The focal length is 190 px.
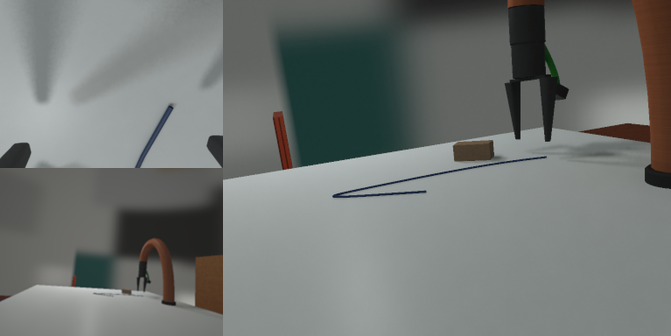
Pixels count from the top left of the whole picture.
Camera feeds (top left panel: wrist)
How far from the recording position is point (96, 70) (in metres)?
0.113

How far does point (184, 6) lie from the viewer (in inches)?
4.20

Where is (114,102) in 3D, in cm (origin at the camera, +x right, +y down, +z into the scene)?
(0.2, 1.2, 12.4)

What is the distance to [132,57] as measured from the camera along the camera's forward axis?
113 mm

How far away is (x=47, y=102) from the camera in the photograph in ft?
0.385

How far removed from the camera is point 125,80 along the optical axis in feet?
0.389

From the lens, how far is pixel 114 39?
10.8 cm

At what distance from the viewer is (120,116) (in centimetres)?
12.9

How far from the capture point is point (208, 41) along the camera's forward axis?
0.381ft

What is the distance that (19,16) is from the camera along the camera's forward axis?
0.097 metres
